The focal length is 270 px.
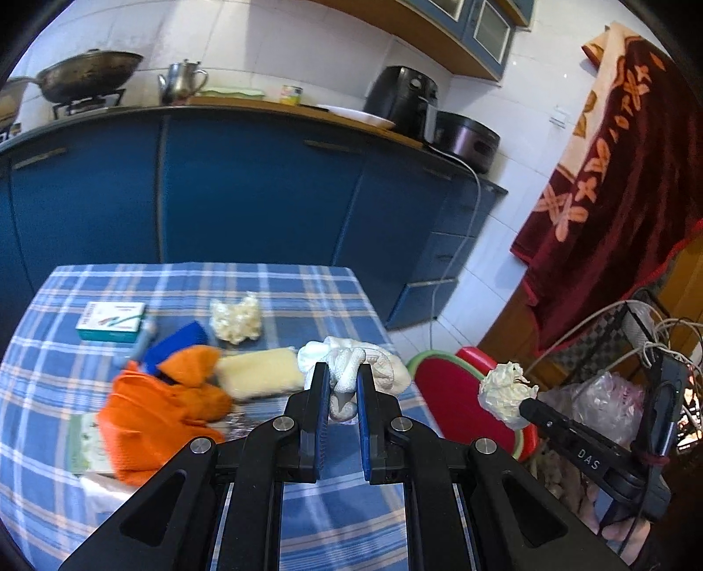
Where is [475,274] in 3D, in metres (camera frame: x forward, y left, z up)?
(1.222, -0.635, 0.127)

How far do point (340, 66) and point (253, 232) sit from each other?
2.761 ft

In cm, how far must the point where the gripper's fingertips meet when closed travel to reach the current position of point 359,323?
24.7

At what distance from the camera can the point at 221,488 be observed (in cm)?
5.6

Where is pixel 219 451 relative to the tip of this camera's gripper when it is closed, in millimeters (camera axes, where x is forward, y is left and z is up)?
(-67, 36, -9)

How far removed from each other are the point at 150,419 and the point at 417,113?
101.7 centimetres

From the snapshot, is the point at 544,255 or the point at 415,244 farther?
the point at 415,244

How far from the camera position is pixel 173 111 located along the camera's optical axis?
1.056 feet

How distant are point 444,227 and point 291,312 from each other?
0.82m

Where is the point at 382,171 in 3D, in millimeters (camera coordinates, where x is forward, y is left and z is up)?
(661, -98, 344)

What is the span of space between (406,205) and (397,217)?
4.7 centimetres

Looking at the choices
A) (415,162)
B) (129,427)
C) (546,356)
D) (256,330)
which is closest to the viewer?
(129,427)

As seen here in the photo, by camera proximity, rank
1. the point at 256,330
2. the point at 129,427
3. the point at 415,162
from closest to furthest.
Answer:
the point at 129,427 < the point at 256,330 < the point at 415,162

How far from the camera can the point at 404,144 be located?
2.027ft

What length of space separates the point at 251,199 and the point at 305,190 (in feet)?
0.43

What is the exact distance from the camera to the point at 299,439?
0.07 m

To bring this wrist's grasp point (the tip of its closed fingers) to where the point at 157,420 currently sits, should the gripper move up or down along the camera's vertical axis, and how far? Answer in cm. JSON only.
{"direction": "down", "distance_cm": 4.7}

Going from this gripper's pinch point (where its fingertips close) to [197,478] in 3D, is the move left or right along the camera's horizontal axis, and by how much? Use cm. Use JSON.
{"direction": "left", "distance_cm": 3.5}

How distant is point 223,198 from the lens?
0.50 meters

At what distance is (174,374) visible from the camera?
192 millimetres

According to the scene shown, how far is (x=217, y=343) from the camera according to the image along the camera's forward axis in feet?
0.92

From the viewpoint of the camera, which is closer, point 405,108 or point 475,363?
point 475,363

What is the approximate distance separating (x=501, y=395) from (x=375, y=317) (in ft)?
0.71

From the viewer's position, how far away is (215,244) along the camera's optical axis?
1.816 ft

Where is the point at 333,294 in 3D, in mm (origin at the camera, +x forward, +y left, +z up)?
(413, 19, 9)

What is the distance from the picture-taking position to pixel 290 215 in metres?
0.61

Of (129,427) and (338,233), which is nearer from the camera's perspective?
(129,427)
